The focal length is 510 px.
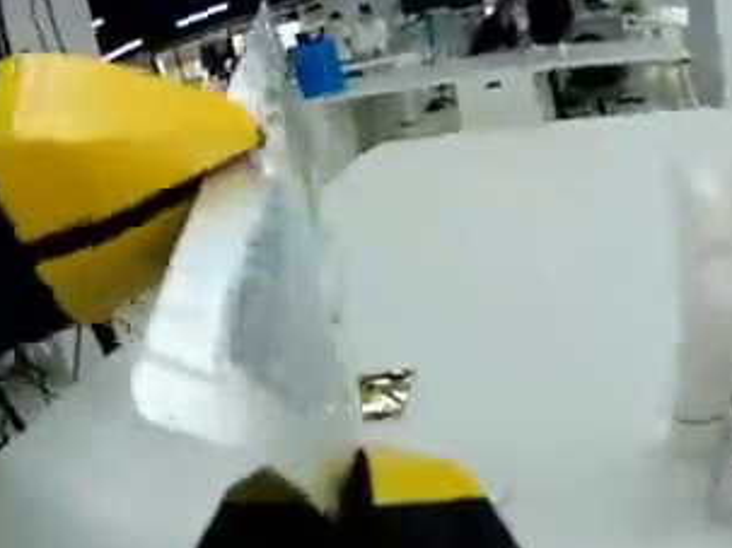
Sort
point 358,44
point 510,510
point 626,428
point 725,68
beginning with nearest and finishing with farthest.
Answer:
point 510,510, point 626,428, point 725,68, point 358,44

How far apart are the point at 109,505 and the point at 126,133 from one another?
1.190 ft

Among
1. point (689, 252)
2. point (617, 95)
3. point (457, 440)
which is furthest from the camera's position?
point (617, 95)

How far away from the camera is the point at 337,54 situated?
2864mm

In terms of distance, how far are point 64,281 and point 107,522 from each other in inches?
12.88

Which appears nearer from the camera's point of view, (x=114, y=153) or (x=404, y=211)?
(x=114, y=153)

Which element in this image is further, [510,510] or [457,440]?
[457,440]

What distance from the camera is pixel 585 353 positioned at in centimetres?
36.2

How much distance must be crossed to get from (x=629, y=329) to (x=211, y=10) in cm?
569.9

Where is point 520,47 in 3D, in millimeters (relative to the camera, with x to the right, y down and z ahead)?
(1115, -1597, 3232)

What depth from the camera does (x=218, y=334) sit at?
6.5 cm

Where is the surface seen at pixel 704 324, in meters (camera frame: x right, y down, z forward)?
(0.162, 0.028, 0.204)

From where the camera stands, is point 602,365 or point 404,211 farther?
point 404,211

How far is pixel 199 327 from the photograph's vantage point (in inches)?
2.53

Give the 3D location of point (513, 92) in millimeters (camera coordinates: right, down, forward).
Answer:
(697, -838, 2196)

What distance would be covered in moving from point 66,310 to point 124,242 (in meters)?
0.019

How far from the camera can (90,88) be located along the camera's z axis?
0.068 metres

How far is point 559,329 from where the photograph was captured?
15.77 inches

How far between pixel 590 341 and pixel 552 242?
0.192 meters

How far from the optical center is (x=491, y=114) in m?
2.274

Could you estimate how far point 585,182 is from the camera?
677 millimetres

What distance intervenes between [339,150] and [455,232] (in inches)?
92.81

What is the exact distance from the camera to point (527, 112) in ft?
7.281
